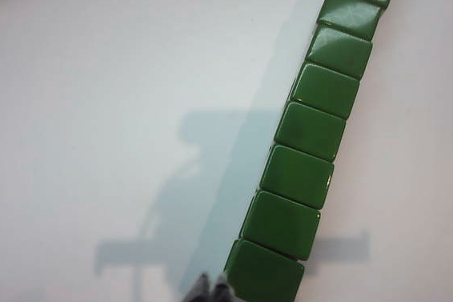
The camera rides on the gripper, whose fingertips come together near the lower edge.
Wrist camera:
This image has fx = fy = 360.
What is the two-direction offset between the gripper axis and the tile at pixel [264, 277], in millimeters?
Shift 20 mm to the right and 98 mm down.

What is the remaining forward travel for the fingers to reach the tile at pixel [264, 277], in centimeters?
Around 9.0 cm to go.

